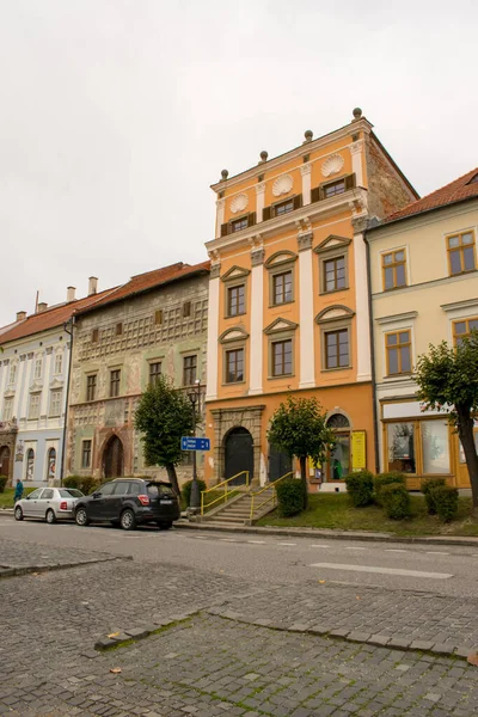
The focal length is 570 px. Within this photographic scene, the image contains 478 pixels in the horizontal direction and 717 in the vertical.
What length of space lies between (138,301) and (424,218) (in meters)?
18.8

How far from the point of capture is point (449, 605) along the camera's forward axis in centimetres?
662

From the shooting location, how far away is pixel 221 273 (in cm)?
3148

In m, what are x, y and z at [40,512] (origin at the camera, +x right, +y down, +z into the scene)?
(-8.23, 6.35, 23.66)

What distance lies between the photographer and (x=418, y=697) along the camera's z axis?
12.8ft

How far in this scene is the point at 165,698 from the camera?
4062 mm

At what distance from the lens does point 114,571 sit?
30.1ft

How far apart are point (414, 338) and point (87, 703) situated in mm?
21366

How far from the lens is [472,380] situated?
16922mm

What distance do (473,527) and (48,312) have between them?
42388 millimetres

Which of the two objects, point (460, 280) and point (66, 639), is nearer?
point (66, 639)

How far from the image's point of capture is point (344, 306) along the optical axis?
84.0 ft

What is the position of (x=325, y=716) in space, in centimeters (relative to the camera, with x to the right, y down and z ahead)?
(56, 230, 368)

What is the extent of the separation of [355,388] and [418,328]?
3.66 m

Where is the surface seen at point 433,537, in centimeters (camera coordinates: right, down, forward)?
(541, 498, 1595)

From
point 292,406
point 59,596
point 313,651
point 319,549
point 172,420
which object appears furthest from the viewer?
point 172,420

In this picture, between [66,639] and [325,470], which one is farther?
[325,470]

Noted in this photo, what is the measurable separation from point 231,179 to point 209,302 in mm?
7244

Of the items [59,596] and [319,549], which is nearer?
[59,596]

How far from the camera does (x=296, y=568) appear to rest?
10.0 meters

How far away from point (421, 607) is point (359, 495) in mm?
14329

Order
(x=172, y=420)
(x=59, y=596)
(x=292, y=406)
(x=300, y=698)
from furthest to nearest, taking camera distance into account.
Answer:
(x=172, y=420) → (x=292, y=406) → (x=59, y=596) → (x=300, y=698)

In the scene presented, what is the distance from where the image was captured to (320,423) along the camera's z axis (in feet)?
68.7
